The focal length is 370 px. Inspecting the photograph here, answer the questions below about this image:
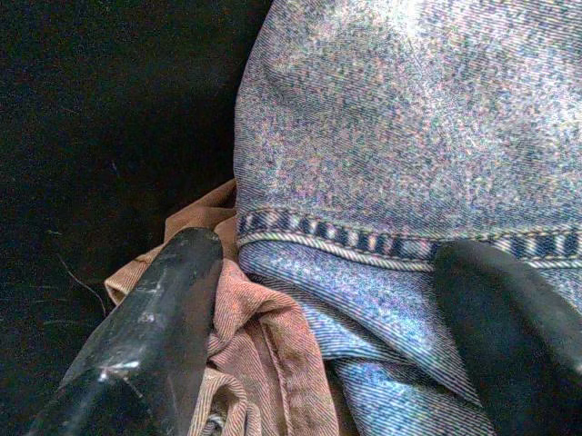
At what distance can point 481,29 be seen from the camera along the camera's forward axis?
95 mm

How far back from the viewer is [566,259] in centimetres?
9.7

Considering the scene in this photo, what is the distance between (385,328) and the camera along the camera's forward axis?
9.1cm

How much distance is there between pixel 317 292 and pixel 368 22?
70 millimetres

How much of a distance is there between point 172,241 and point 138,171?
47 millimetres

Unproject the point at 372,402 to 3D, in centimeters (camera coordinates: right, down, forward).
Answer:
(1.8, 4.2, 8.7)

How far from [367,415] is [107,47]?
11.7cm

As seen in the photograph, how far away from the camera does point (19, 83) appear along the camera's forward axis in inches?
3.83

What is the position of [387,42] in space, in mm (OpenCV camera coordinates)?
(23, -46, 95)

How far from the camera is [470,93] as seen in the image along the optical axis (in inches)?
3.86

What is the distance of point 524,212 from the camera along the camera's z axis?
0.099 m

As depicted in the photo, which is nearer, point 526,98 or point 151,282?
point 151,282

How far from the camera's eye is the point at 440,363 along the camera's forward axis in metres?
0.088

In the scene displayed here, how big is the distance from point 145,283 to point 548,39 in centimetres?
11.0

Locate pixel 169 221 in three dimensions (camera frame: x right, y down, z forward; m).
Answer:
(-0.044, 0.000, 0.129)

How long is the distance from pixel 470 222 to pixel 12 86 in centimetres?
12.7

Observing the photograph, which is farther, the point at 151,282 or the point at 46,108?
the point at 46,108

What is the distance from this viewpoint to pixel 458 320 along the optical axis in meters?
0.089

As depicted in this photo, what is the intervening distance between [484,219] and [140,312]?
87 mm

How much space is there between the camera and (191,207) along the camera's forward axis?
132 millimetres
